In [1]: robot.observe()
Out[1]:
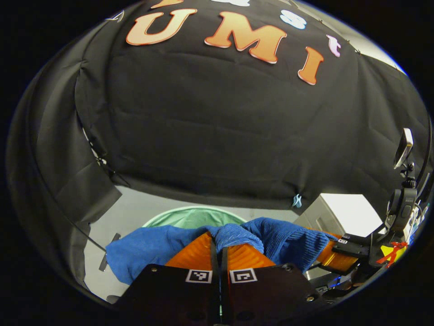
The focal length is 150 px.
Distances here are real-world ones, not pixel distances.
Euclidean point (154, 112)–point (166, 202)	66.5 cm
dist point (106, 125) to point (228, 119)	71.6 cm
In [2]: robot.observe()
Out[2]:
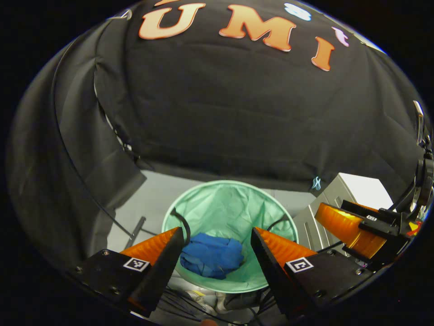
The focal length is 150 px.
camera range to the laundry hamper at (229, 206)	52.9 cm
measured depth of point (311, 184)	103.9 cm
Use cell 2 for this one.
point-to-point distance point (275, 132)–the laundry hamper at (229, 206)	51.9 cm
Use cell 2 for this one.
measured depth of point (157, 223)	73.2 cm
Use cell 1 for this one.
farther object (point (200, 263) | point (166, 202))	Point (166, 202)
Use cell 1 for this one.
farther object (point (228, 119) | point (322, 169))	Point (322, 169)
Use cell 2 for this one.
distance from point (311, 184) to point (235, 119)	90.1 cm
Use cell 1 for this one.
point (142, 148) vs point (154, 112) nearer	Point (154, 112)
